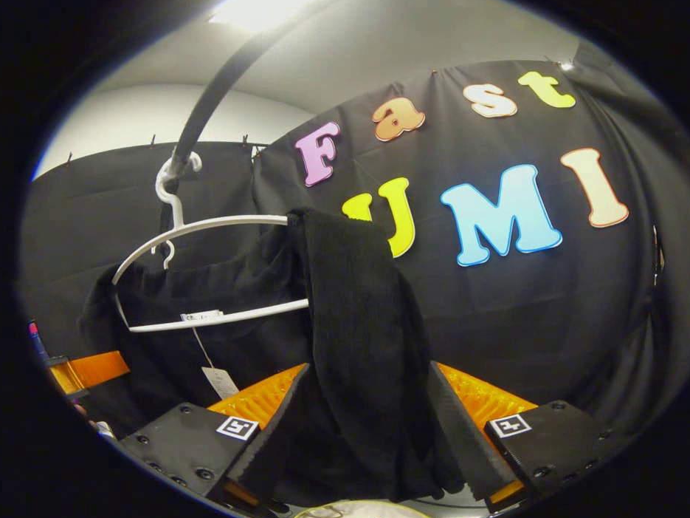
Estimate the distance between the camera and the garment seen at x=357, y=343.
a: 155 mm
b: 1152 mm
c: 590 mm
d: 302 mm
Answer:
a
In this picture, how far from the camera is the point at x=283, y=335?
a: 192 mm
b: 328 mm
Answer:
a
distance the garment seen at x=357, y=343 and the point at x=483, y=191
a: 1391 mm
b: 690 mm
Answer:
b
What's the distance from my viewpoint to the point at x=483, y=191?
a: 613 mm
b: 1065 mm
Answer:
a
